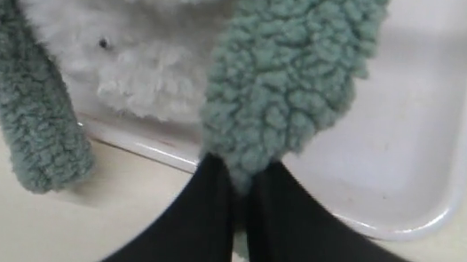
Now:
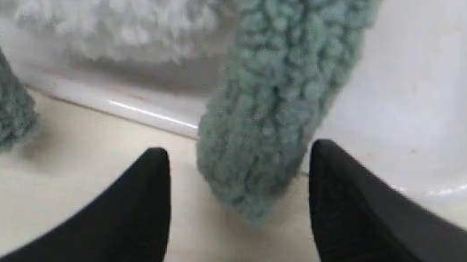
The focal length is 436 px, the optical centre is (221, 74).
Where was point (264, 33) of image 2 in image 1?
[272, 114]
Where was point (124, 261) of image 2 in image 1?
on the gripper
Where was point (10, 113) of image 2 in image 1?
[77, 156]
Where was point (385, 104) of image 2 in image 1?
[363, 159]
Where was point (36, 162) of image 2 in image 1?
[84, 195]
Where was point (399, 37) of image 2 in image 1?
[376, 106]
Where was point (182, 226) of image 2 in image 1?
hidden
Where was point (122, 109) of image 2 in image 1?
[156, 154]
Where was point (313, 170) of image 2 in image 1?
on the gripper
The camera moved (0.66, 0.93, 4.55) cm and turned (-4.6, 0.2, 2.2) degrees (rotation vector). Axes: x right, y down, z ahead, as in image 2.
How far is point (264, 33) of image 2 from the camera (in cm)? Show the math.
In image 1: (272, 114)
Lens distortion: small
Corrected for the turn = (272, 114) rotated by (4.6, -0.2, -2.2) degrees = (271, 77)
Shift in y = 77 - 33 = 44 px
Pixels from centre = 77 - 74 = 3 px
Depth = (focal length * move down - pixels from centre * move ahead) / shift = (436 * 0.93 - 3 * 4.55) / 44 = (405.48 - 13.65) / 44 = 391.83 / 44 = 8.9 cm
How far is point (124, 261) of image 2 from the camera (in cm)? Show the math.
In image 1: it moves with the camera, so can't triangulate
Depth by eye ≈ 7.5 cm
